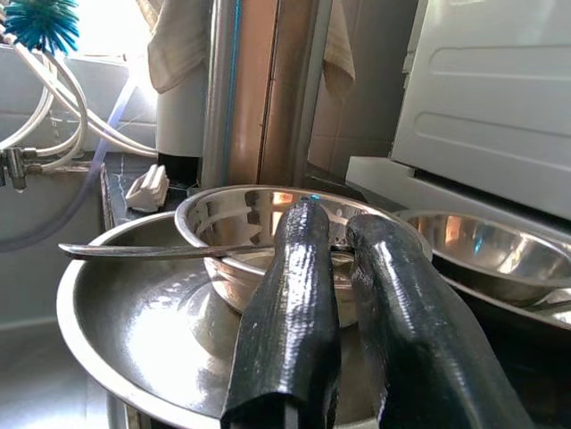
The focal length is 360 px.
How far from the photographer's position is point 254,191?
0.261m

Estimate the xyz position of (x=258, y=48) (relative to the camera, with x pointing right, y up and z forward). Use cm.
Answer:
(-2.4, 14.2, 31.4)

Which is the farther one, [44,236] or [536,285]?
[44,236]

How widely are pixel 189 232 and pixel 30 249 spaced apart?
0.412 meters

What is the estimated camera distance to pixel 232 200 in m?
0.244

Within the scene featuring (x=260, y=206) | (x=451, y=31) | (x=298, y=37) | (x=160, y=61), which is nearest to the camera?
(x=260, y=206)

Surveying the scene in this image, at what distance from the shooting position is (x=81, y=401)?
0.411 m

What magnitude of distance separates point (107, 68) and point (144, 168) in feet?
0.505

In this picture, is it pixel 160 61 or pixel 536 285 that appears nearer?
pixel 536 285

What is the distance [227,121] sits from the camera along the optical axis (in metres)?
0.337

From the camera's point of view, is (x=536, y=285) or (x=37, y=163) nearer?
(x=536, y=285)

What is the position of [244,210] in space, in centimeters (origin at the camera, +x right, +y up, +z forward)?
(-2.9, 0.0, 24.6)

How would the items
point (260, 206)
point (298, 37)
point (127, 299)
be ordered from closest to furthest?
point (127, 299)
point (260, 206)
point (298, 37)

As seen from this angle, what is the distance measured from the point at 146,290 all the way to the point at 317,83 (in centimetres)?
25.1

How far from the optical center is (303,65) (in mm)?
332

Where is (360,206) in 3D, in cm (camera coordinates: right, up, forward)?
(5.7, 0.3, 27.0)

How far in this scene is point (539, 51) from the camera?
37.4 centimetres

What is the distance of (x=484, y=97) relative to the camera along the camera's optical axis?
0.429 meters

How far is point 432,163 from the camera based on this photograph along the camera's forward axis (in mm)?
502

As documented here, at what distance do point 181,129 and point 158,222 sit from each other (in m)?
0.218

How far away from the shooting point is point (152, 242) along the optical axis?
22.4 centimetres

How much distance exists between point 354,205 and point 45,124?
41.3 cm

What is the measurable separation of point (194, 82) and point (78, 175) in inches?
7.80
